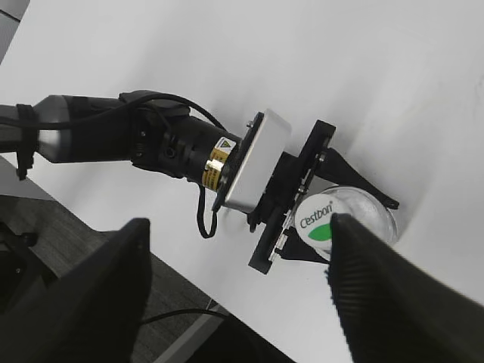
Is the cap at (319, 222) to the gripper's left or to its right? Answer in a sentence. The side of the gripper that the cap at (319, 222) is on is the right.
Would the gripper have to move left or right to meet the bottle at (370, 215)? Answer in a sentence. For alignment with the bottle at (370, 215), the direction of travel is right.
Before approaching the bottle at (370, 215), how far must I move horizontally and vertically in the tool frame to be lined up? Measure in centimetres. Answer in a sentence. To center the bottle at (370, 215) on the tool axis, the gripper moves 9.4 centimetres to the right and 6.6 centimetres down.
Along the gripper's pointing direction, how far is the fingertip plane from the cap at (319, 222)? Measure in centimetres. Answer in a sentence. The approach depth from the fingertips to the cap at (319, 222) is about 8.2 centimetres.
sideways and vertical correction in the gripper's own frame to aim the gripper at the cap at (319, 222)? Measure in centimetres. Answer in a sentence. The alignment correction needed for the cap at (319, 222) in the tool frame is 4.7 centimetres to the right and 4.5 centimetres down.
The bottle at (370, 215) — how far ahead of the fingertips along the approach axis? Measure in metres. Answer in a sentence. The axial distance from the jaws to the bottle at (370, 215) is 0.122 metres.
